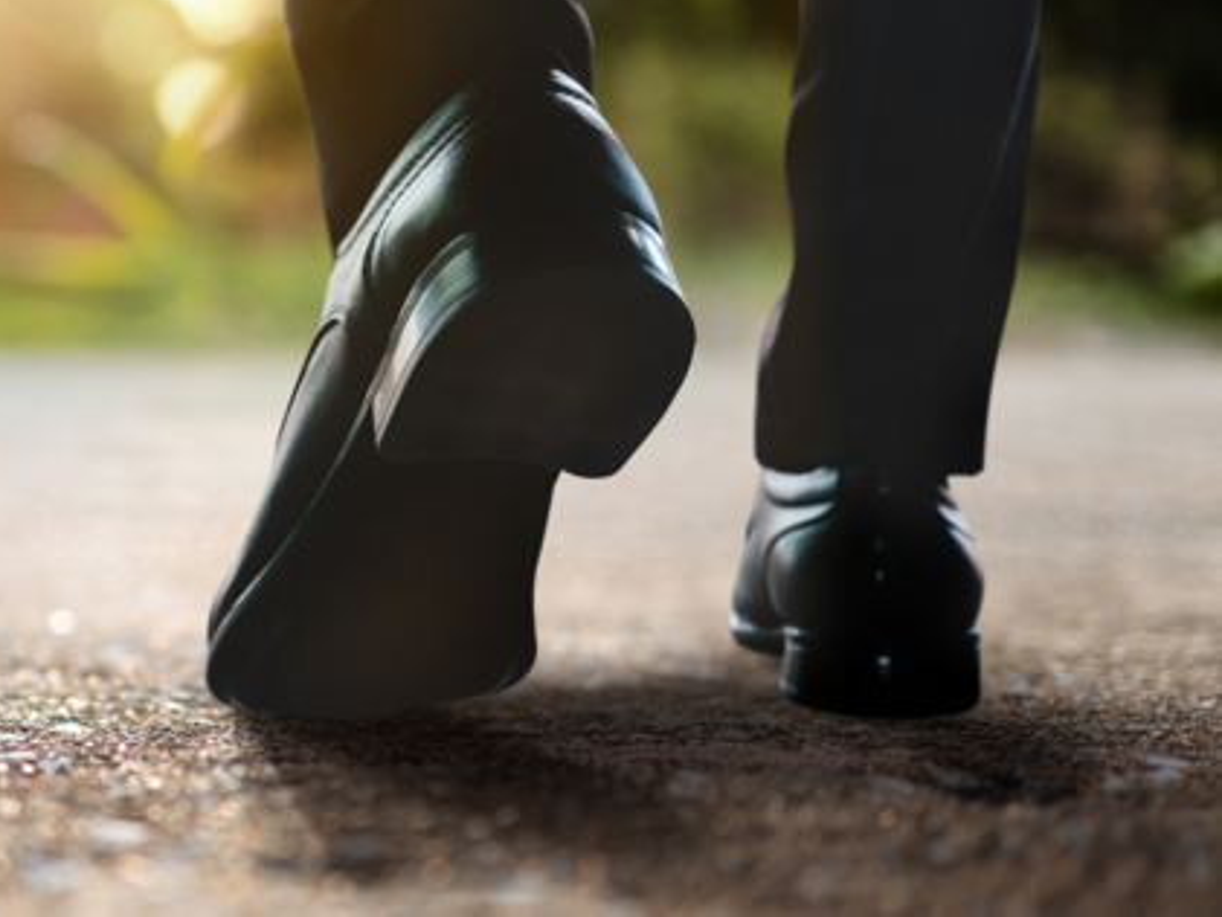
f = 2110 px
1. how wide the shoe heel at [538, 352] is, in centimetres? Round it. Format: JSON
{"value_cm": 9}
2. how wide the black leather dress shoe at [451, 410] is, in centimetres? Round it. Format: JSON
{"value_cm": 9}
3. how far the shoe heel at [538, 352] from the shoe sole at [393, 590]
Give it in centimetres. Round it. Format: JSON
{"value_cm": 9}
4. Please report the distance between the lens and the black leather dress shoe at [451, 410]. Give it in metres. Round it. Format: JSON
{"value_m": 0.55}
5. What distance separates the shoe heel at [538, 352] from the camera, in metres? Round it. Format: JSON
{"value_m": 0.54}
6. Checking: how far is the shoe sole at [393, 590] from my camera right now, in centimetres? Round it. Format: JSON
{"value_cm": 59}
